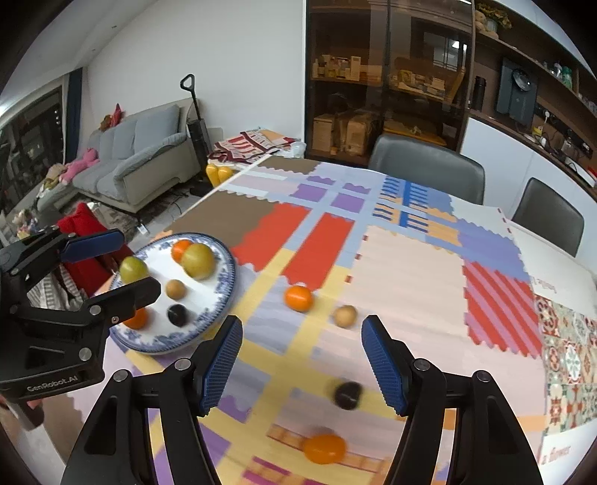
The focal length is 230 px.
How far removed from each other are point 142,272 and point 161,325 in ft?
0.282

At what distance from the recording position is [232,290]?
28.0 cm

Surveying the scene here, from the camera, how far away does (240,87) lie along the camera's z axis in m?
1.349

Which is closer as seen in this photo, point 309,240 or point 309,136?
point 309,240

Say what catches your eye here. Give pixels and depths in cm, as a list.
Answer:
- blue-patterned plate (223, 294): 27.8 cm
- dark plum (177, 315): 24.1 cm
- small brown fruit (344, 316): 24.8 cm
- sofa (137, 168): 131.4 cm
- yellow pear (197, 260): 28.0 cm

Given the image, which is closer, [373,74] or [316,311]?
[316,311]

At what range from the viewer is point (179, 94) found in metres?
1.538

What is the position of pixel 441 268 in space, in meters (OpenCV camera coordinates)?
(0.228, 0.018, 0.329)

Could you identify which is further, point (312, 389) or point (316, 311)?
point (316, 311)

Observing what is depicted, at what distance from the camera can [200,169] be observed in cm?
183.4

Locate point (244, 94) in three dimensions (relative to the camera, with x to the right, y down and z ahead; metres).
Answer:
(-0.433, -1.228, 1.385)

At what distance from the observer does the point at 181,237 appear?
0.355 meters

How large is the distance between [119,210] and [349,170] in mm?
2343

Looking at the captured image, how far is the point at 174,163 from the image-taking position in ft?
5.427

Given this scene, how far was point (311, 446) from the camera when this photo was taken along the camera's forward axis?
0.487ft

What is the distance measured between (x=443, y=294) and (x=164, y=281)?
0.413 m

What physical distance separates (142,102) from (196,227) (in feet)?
8.955

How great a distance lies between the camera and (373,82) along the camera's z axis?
883 millimetres
